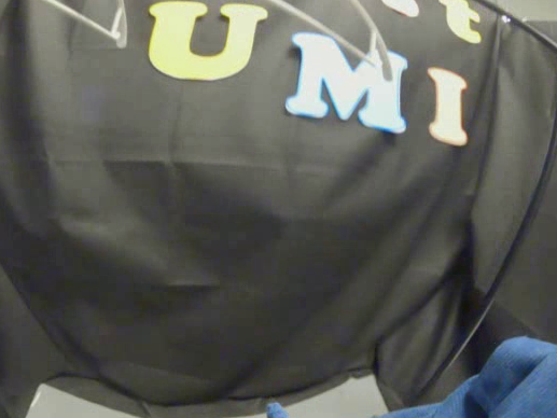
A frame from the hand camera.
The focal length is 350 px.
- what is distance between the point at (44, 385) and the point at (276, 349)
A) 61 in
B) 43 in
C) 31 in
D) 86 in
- C
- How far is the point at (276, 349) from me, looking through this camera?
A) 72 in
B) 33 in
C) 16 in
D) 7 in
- B
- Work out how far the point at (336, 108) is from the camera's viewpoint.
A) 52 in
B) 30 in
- B
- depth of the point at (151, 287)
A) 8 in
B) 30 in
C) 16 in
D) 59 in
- B
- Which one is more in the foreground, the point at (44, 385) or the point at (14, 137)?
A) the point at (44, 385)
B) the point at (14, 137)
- B
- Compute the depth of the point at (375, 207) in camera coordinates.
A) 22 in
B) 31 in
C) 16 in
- B
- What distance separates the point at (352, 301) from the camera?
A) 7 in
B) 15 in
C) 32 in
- C
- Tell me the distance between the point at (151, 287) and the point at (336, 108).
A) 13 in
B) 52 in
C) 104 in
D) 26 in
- D
